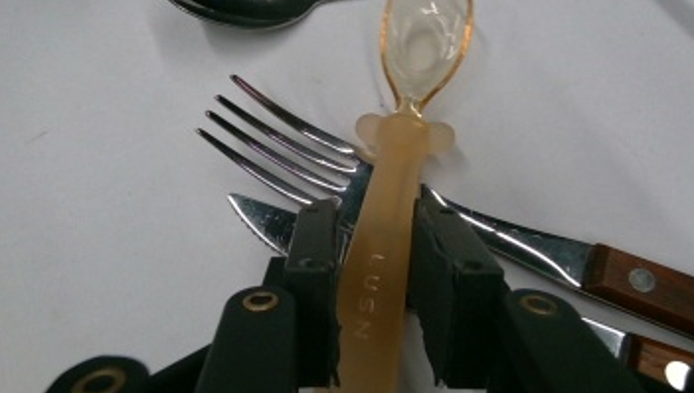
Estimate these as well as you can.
- farther one between the surface at [321, 143] and the amber spoon seen at [402, 176]: The surface at [321, 143]
- the surface at [139, 164] or the fork seen at [356, 180] in front: The fork seen at [356, 180]
- the surface at [230, 129] depth (from camera): 0.117 m
- distance camera to the surface at [74, 342]: 0.108 m
- the surface at [291, 316] z-depth: 0.063 m
- est. distance the surface at [230, 129] to the fork seen at [356, 180]: 0.039 m
